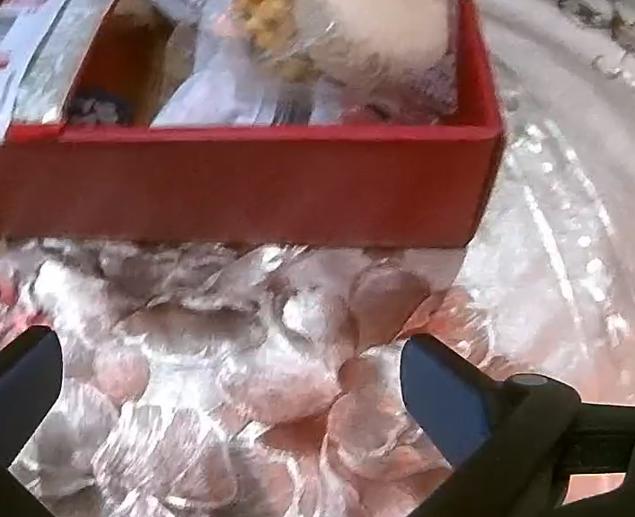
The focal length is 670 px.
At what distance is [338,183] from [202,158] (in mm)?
48

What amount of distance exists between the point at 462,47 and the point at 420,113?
3.8 cm

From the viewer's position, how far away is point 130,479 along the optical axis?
0.224 meters

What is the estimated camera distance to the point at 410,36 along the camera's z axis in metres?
0.221

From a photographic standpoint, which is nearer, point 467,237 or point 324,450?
point 324,450

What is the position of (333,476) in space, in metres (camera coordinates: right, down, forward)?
(0.007, 0.076, 0.226)

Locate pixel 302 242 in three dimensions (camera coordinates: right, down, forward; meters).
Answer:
(-0.006, -0.006, 0.267)

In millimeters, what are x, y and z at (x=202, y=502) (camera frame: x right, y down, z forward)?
(-38, 85, 221)

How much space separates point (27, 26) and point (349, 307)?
0.179m

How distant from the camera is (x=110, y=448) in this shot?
0.229 meters

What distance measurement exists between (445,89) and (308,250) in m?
0.085

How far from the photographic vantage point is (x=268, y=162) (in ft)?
0.732

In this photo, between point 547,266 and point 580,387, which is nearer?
point 580,387

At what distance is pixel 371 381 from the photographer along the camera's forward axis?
0.243 metres

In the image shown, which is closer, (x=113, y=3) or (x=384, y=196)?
(x=384, y=196)

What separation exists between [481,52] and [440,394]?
15.7 centimetres

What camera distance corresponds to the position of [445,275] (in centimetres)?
26.4

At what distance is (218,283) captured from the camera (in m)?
0.263

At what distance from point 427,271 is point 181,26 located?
16.4 centimetres

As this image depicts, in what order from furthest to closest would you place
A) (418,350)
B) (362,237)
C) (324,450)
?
(362,237) > (324,450) > (418,350)

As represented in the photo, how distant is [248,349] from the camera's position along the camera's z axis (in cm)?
24.9

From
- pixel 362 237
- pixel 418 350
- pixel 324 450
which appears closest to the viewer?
pixel 418 350

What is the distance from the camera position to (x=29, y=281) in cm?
26.3
